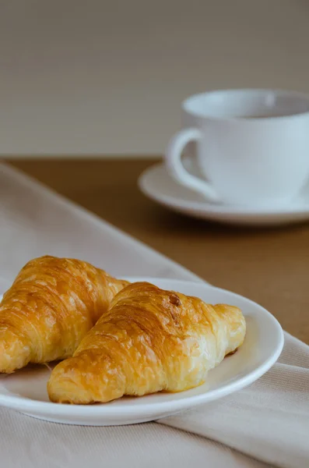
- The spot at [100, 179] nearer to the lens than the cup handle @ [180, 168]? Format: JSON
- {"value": false}
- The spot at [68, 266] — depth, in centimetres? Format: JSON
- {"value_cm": 59}
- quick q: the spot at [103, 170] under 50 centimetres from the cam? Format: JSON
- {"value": false}
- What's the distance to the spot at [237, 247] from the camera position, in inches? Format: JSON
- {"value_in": 31}
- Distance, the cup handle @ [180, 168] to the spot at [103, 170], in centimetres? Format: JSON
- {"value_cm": 19}
